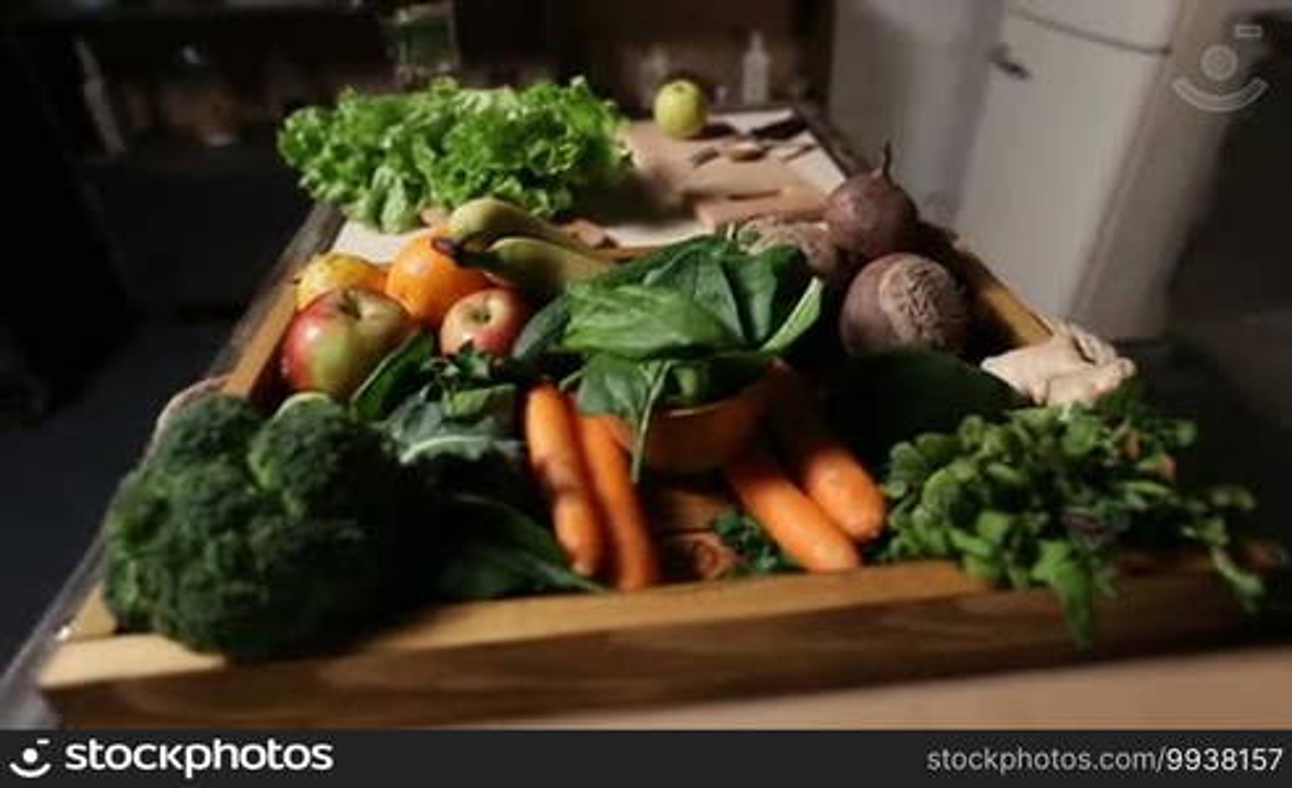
> Not the length, the width: how wide is the green broccoli at (x=256, y=529)? In cm, please. Just the number.
14.2
> How far away from the viewer does the wooden tray at (x=628, y=631) sit? In cm, please. Just the number.
61.0
> open gripper how much for the carrot at (x=563, y=476)? In cm, please. Just the number.
2.7
> Give an estimate of the overall length of the wooden tray at (x=628, y=631). In cm, please. Just the number.
56.9
> How far is the carrot at (x=563, y=476) to the wooden tray at (x=628, y=631)? In cm, please. Just the number.
11.6
